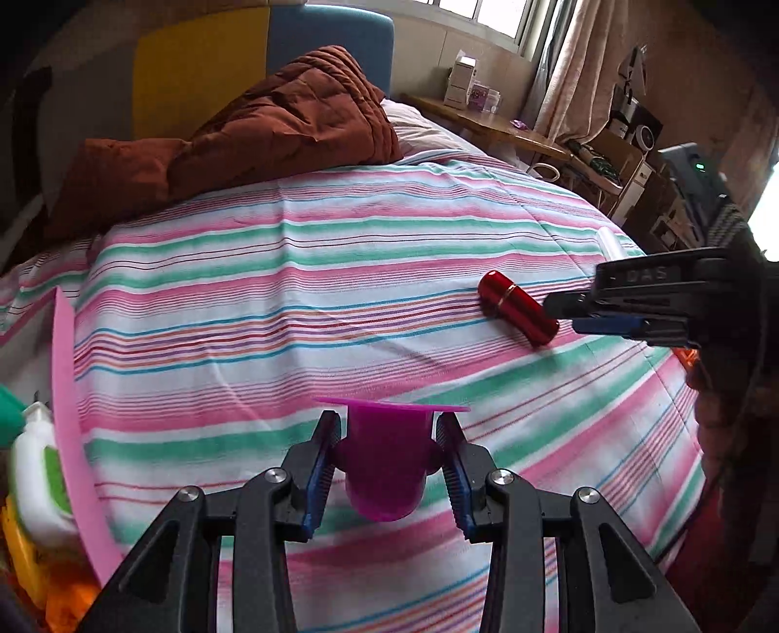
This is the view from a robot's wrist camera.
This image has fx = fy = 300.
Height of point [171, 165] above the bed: 0.044 m
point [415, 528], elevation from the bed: 0.000 m
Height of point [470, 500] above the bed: 0.071 m
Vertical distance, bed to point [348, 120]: 0.061 m
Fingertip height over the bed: 0.026 m
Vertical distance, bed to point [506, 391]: 0.000 m
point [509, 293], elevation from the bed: 0.019 m
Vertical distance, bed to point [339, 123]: 0.057 m
